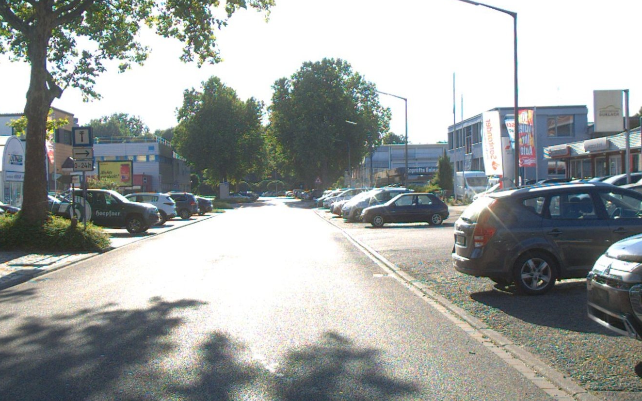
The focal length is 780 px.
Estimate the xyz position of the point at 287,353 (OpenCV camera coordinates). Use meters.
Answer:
(-0.33, 1.44, 7.72)

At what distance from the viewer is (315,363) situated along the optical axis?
7265mm

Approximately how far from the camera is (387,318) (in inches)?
402

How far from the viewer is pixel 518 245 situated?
37.6 ft

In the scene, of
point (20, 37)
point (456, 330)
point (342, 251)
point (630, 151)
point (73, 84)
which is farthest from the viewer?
point (630, 151)

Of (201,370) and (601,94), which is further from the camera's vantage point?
(601,94)

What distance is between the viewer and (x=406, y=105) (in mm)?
62788

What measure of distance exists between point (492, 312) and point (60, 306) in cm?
630

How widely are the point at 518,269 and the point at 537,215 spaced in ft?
2.67

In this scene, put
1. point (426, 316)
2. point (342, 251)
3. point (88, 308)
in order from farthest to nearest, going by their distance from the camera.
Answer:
point (342, 251), point (88, 308), point (426, 316)

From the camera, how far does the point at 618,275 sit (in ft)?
22.2

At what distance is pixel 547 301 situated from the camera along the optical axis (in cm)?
1094

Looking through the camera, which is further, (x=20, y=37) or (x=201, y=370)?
(x=20, y=37)

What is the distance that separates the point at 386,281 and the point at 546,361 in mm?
7505

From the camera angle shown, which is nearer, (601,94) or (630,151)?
(601,94)

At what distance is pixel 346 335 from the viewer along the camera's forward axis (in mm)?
8910

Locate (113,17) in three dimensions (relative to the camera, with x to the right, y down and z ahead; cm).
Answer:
(-794, -668, 2963)

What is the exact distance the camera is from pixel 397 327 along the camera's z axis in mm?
9399

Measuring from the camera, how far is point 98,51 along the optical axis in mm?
24483

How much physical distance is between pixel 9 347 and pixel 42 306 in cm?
349

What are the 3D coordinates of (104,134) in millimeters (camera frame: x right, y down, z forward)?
(-6483, -1885, 23257)

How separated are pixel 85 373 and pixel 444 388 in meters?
3.06

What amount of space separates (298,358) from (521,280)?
5.03 metres
